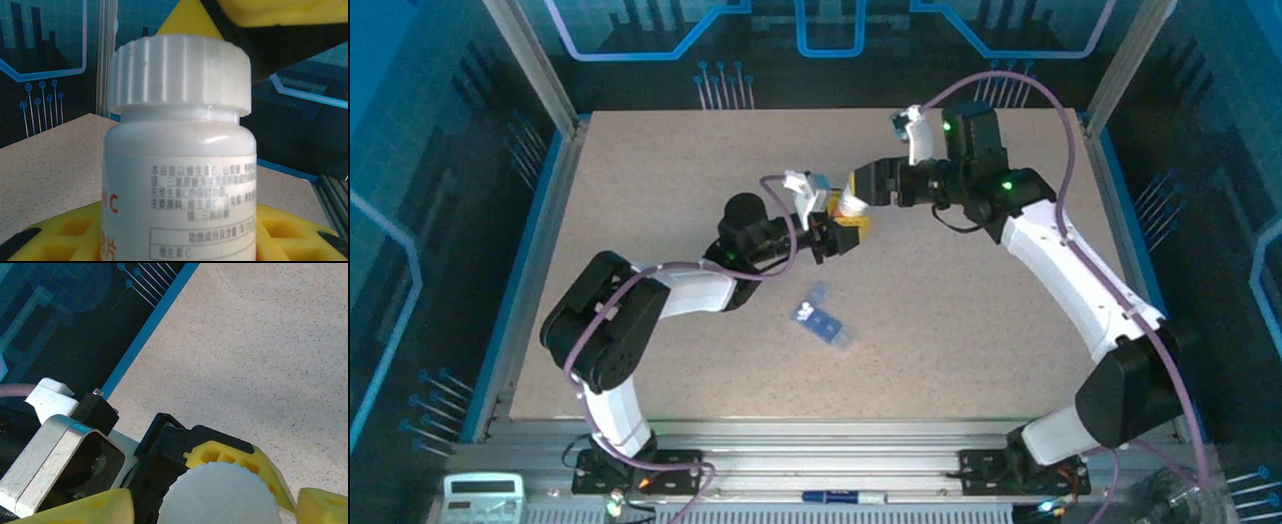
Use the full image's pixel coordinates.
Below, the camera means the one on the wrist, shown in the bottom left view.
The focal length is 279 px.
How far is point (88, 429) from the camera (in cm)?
11.8
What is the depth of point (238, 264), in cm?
62.5
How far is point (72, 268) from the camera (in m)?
0.613
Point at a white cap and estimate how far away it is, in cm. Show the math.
Position in the image: (219, 513)
Edge pixels: (159, 514), (279, 514)
Apparent size = 279 − 159 = 120 px
Actual size ≈ 4.0 cm
Distance from the camera = focal length × actual size ÷ apparent size = 279 × 4.0 ÷ 120 = 9.3 cm
